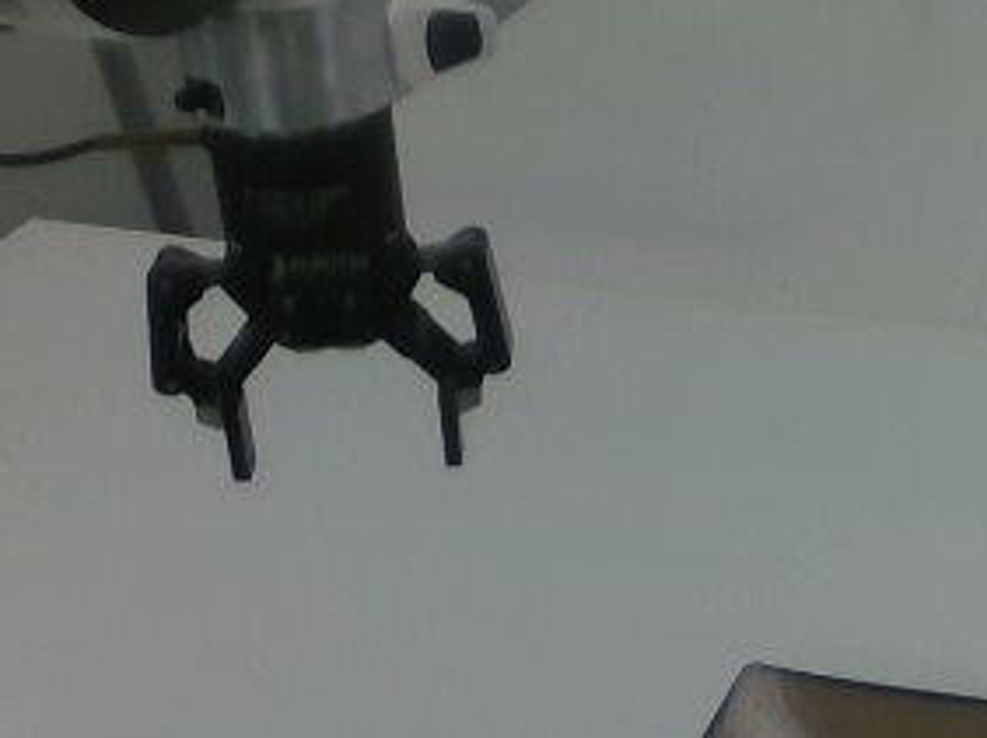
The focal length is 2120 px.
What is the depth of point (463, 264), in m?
0.889
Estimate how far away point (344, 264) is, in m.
0.889
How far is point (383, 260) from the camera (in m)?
0.889
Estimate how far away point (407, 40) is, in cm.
85.6
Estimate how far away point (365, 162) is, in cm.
85.6
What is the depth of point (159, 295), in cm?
89.0
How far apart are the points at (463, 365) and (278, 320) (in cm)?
8.1
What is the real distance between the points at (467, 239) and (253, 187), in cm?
9.5
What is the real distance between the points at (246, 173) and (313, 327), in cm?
8.2
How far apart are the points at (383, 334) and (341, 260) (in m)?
0.036
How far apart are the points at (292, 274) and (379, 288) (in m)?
0.037
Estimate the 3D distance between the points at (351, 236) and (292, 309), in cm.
4.9
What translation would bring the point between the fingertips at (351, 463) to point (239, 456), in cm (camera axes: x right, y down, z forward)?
-4.6, -0.3, -1.6
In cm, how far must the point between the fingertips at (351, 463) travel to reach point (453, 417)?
5.5
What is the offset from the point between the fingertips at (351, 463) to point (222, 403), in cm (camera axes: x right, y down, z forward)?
-5.1, -2.6, -2.9
